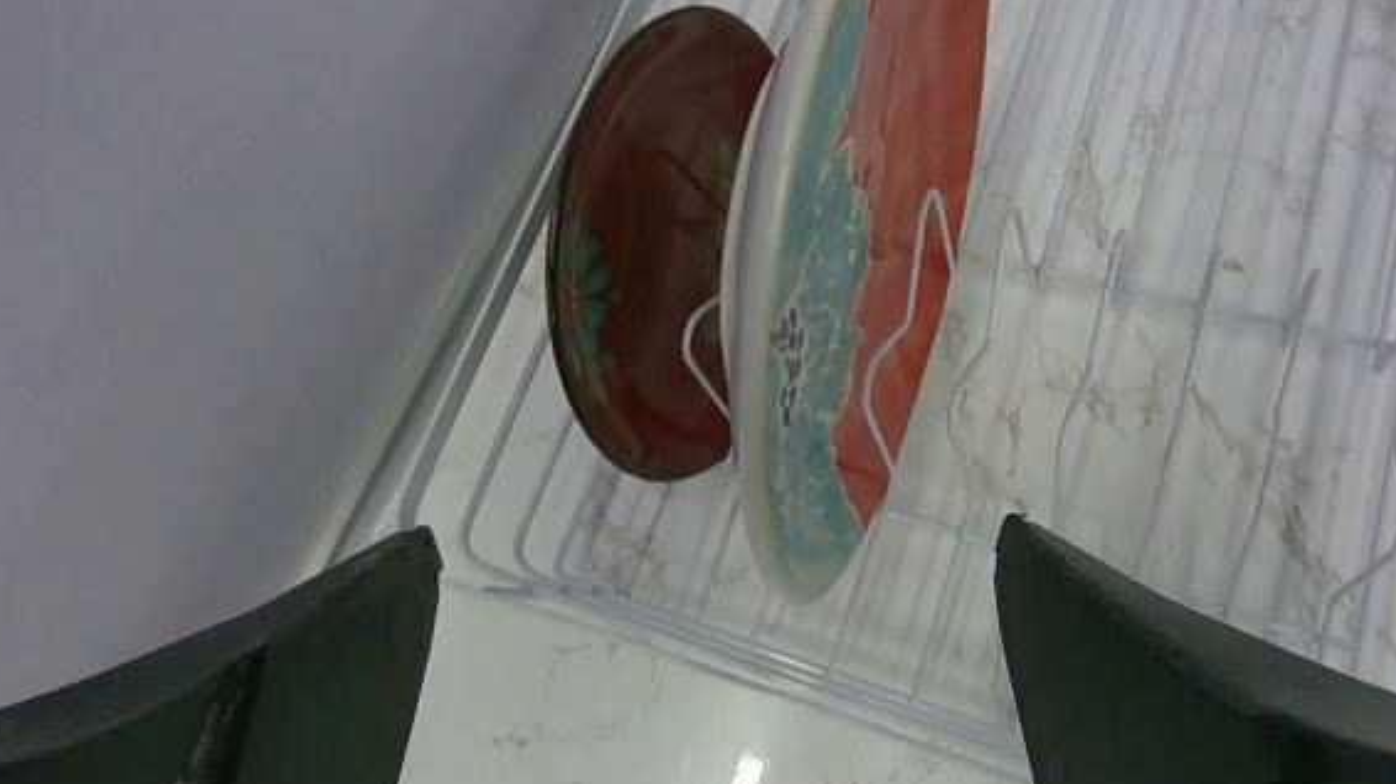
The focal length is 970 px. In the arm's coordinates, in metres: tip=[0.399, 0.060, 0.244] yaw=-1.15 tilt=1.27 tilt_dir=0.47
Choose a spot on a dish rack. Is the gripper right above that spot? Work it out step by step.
Dish rack: pixel (1217, 358)
Where the gripper would land: (811, 707)
Gap right in the image: about 0.163 m
Gap up in the image: about 0.126 m
Image right, in the arm's axes = (cos(yaw), sin(yaw)) = (cos(-1.15), sin(-1.15)) = (0.408, -0.913)
Image up, in the arm's axes = (-sin(yaw), cos(yaw)) = (0.913, 0.408)
Move = gap right * image right + gap up * image up = 0.163 * (0.408, -0.913) + 0.126 * (0.913, 0.408) = (0.182, -0.097) m
Goal = tip + move = (0.399, 0.060) + (0.182, -0.097) = (0.581, -0.037) m
Length of the move = sqrt(0.182^2 + (-0.097)^2) = 0.206 m
Lined up (within 0.02 m)? 0.206 >= 0.02, so no
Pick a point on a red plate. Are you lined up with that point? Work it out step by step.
Red plate: pixel (664, 119)
Where the gripper would land: (811, 707)
Gap right in the image: about -0.034 m
Gap up in the image: about 0.173 m
Image right, in the arm's axes = (cos(yaw), sin(yaw)) = (cos(-1.15), sin(-1.15)) = (0.408, -0.913)
Image up, in the arm's axes = (-sin(yaw), cos(yaw)) = (0.913, 0.408)
Move = gap right * image right + gap up * image up = -0.034 * (0.408, -0.913) + 0.173 * (0.913, 0.408) = (0.144, 0.102) m
Goal = tip + move = (0.399, 0.060) + (0.144, 0.102) = (0.543, 0.162) m
Length of the move = sqrt(0.144^2 + 0.102^2) = 0.176 m
Lined up (within 0.02 m)? 0.176 >= 0.02, so no
